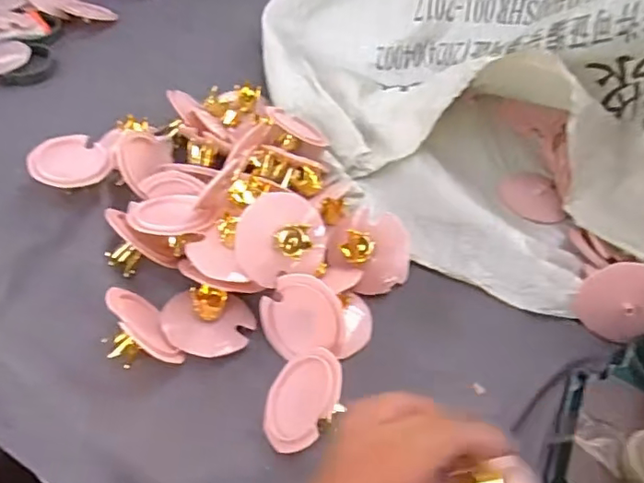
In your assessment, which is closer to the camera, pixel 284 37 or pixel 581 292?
pixel 581 292

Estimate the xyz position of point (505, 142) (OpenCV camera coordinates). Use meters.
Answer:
(0.228, -0.124, 0.716)

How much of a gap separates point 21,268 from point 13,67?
1.028ft

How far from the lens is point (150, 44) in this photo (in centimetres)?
75.7

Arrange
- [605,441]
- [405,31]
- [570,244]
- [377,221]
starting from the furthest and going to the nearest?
[405,31] > [570,244] > [377,221] > [605,441]

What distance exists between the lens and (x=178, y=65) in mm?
755

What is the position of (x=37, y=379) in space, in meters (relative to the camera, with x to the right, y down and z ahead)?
(-0.226, 0.109, 0.428)

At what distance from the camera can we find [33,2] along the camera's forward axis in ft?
2.39

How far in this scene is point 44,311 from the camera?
447 mm

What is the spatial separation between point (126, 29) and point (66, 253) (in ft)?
1.36

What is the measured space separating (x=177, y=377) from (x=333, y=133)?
0.35 m

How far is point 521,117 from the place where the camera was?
74.1 cm

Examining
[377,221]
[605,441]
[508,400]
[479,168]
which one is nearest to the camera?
[605,441]

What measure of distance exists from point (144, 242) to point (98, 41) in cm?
40.6

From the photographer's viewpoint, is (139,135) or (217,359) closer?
(217,359)

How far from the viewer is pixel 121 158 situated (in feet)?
1.68

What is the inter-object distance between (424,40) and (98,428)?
60.8 cm

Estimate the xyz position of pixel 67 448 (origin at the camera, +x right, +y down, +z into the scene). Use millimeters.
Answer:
(-198, 162, 424)

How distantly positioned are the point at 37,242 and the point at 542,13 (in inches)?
24.43

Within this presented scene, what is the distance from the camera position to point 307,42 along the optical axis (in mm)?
760

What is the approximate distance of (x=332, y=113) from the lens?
653mm

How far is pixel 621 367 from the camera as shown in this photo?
49.1cm

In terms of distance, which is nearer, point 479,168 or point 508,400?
point 508,400
